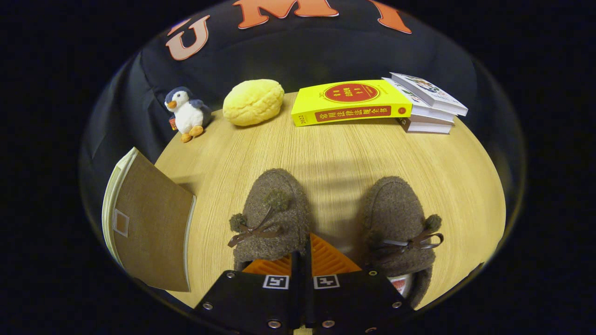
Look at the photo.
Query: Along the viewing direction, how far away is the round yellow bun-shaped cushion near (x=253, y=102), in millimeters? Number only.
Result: 302
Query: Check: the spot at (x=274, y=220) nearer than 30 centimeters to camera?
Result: yep
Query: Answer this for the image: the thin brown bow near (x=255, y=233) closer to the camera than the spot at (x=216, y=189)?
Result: yep
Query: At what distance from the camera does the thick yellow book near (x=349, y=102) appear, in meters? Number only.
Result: 0.271
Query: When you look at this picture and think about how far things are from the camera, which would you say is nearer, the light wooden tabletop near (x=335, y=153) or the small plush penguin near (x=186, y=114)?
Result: light wooden tabletop
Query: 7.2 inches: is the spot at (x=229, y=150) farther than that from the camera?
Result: yep
